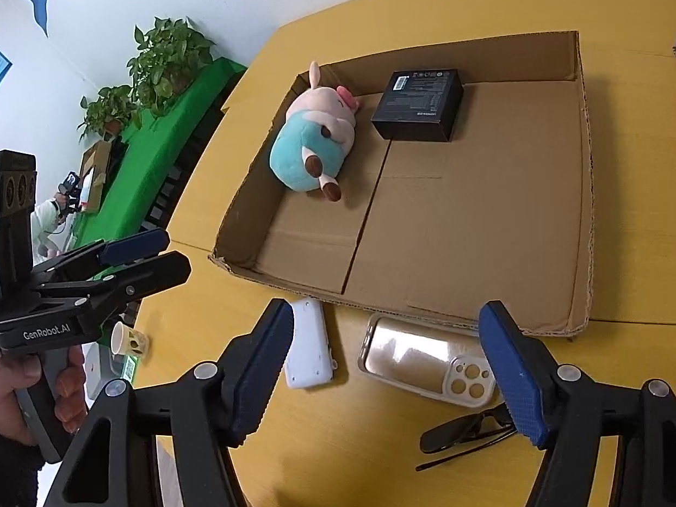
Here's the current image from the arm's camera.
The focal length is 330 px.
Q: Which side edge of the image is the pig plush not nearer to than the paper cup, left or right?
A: left
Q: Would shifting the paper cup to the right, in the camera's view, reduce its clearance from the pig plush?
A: yes
